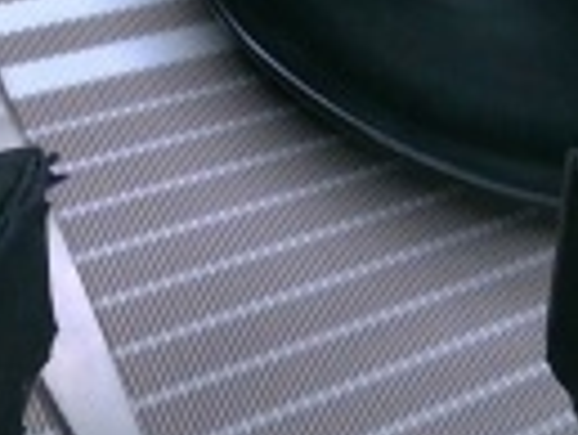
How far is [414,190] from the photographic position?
10.08 inches

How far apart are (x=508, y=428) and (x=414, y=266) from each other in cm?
4.4

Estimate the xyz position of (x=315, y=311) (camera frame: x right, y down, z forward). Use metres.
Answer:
(0.006, 0.022, 0.230)

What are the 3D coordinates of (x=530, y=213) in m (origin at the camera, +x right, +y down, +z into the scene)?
(0.063, -0.001, 0.261)

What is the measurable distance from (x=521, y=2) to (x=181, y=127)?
0.380ft

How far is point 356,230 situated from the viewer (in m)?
0.245

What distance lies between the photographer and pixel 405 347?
0.756 ft

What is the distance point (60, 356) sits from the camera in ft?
0.689

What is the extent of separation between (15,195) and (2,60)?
17.2cm

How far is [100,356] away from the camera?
0.212m

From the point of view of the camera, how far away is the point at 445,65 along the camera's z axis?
276 millimetres

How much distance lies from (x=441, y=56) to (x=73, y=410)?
144 millimetres

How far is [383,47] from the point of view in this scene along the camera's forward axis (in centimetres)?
27.4

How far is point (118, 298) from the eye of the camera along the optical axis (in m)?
0.221

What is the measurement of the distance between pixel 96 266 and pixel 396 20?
0.117 meters

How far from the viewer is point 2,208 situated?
8.8cm

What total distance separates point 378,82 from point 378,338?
0.073 metres

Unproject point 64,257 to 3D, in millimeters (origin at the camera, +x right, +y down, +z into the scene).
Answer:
(-52, 9, 223)
